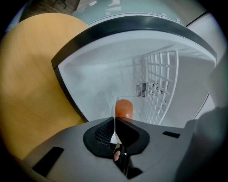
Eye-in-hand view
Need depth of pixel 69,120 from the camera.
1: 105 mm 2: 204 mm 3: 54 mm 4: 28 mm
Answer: 1
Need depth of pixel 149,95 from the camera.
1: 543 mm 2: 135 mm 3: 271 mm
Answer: 3
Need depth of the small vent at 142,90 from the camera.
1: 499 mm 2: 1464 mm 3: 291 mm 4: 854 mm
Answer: 3
